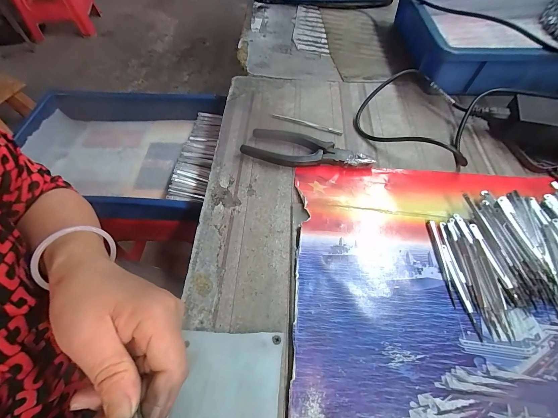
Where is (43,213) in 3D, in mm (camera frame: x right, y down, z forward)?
(-250, 4, 285)

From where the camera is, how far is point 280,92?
42.4cm

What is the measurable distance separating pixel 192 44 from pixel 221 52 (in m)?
0.232

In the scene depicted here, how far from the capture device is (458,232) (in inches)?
11.47

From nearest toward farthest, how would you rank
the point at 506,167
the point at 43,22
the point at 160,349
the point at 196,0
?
the point at 160,349 < the point at 506,167 < the point at 43,22 < the point at 196,0

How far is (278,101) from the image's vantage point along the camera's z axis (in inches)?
16.27

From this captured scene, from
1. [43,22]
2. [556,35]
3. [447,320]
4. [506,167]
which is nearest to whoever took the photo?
[447,320]

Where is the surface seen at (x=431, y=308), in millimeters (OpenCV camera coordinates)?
(147, 97, 259)

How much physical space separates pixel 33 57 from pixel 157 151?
161.8cm

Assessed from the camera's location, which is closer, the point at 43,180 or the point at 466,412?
the point at 466,412

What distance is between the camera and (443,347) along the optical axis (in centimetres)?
24.2

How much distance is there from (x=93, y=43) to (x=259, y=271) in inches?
79.27

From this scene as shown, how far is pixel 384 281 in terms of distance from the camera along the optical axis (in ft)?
0.893

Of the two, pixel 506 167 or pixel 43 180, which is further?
pixel 506 167

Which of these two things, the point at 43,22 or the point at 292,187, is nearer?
the point at 292,187

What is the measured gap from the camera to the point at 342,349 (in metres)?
0.238

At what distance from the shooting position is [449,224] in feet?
0.978

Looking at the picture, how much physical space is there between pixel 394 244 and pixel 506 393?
0.489 feet

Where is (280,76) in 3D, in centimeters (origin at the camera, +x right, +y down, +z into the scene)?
(0.3, -22.0, 44.4)

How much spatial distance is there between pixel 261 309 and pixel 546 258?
0.916ft

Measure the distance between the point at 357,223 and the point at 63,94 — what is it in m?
0.637

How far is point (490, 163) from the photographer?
1.186 feet

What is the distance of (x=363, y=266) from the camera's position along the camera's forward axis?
0.917 ft
